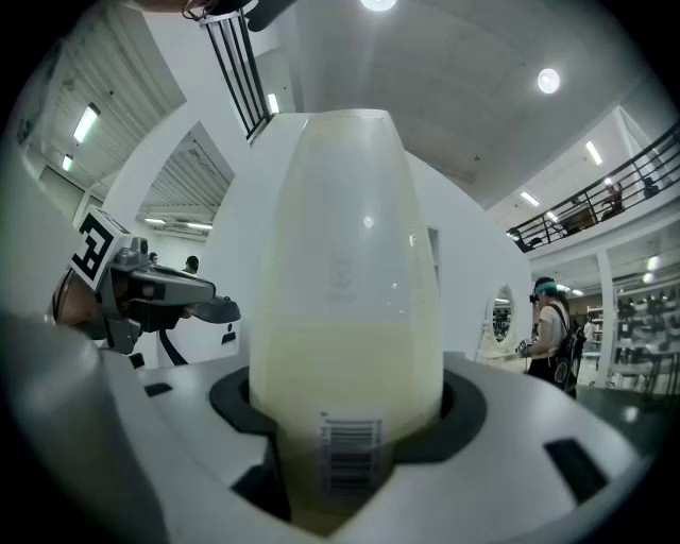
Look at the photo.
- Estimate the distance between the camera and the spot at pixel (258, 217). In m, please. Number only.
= 1.41
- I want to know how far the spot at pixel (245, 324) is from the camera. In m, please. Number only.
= 1.19
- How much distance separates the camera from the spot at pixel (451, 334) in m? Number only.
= 1.21
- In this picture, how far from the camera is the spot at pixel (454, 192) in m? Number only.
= 1.57
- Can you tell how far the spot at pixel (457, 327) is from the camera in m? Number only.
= 1.23
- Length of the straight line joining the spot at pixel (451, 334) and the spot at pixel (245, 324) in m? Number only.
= 1.78
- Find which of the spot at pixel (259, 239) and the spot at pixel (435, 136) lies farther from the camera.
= spot at pixel (435, 136)
